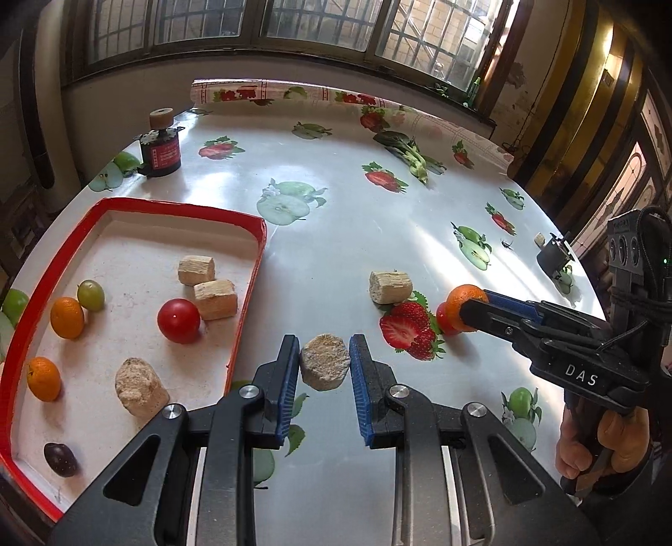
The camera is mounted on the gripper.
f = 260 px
Q1. With focus locked on the beige block near (391, 287), does the round beige chunk sit behind the focus or in front of the focus?
A1. in front of the focus

Q2. If this photo were printed on thin paper and viewed from the back against a light, which side would the dark jar be on, right or left?
A2. right

Q3. If this shot were printed on clear film and looked at from the front, would the round beige chunk appear on the right or left of the dark jar?
A3. right

Q4. If the beige block near (391, 287) were knocked directly away from the tomato near (179, 320), would it slide toward the left or right edge of the picture?
A4. right

Q5. If the tomato near (179, 320) were stacked directly on top of the round beige chunk, which way would the tomato near (179, 320) have to shift sideways in the image: right or left?
A5. right

Q6. Assuming identical actual sizes, which would cover fewer pixels: the dark jar or the round beige chunk?
A6. the dark jar

